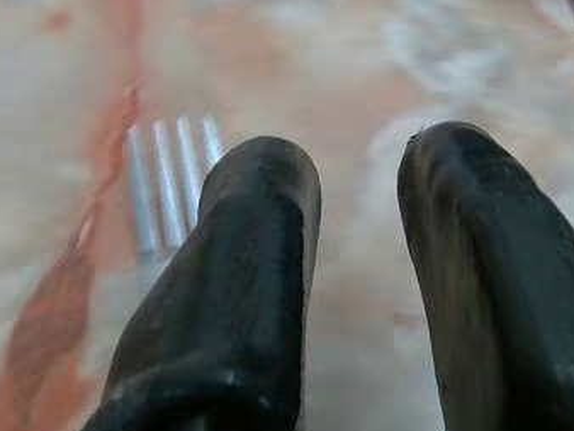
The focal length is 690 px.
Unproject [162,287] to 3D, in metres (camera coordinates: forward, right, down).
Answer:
(0.075, -0.013, 0.008)

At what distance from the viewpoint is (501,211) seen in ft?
0.23

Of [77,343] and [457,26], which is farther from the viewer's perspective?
[457,26]

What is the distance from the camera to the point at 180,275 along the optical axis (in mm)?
73

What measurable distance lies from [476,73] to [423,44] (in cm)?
2.2

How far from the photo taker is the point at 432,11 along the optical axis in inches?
9.37

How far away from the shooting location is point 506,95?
200 millimetres

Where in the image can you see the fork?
[174,179]

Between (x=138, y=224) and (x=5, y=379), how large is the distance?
0.05m

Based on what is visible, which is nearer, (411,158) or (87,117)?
(411,158)

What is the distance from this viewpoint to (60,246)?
164mm

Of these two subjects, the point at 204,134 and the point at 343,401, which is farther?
the point at 204,134

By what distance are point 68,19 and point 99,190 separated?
0.310 feet

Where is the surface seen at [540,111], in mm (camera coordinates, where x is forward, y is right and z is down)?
(194, 73, -30)

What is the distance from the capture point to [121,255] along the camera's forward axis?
0.529ft

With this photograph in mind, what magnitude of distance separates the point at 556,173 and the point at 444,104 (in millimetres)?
40

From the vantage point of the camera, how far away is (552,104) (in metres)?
0.20

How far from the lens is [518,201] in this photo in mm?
73
